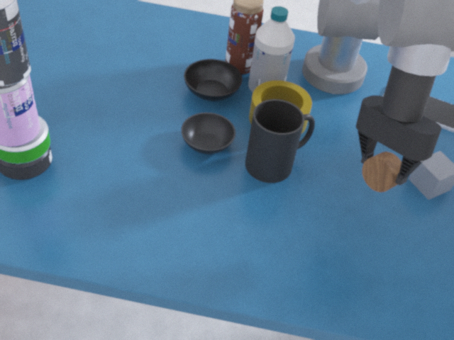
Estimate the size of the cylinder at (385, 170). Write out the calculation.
Actual span ≈ 5.7 cm
Edges: (365, 181), (401, 163)
Span in pixels = √((401 - 365)² + (181 - 163)²) = 40 px
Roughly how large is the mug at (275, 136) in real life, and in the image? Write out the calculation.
Actual span ≈ 13.5 cm
Edges: (254, 178), (292, 103)
Span in pixels = √((292 - 254)² + (178 - 103)²) = 84 px
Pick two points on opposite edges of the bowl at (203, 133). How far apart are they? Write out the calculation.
Actual span ≈ 9.0 cm
Edges: (181, 133), (235, 133)
Span in pixels = 235 - 181 = 54 px
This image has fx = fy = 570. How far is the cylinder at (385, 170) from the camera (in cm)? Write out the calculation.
Depth = focal length × actual span / span in pixels = 570 × 5.7 / 40 = 81.2 cm
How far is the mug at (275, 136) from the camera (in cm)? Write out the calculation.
Depth = focal length × actual span / span in pixels = 570 × 13.5 / 84 = 91.6 cm
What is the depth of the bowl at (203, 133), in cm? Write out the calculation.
Depth = focal length × actual span / span in pixels = 570 × 9.0 / 54 = 95.0 cm
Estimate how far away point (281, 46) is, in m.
0.999
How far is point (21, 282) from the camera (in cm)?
155.7
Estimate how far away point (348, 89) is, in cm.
110.0
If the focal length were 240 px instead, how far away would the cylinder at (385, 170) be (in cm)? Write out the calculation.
Depth = focal length × actual span / span in pixels = 240 × 5.7 / 40 = 34.2 cm
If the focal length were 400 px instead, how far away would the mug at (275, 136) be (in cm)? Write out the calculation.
Depth = focal length × actual span / span in pixels = 400 × 13.5 / 84 = 64.3 cm
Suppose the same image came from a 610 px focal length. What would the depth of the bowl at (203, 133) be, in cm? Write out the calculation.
Depth = focal length × actual span / span in pixels = 610 × 9.0 / 54 = 101.7 cm
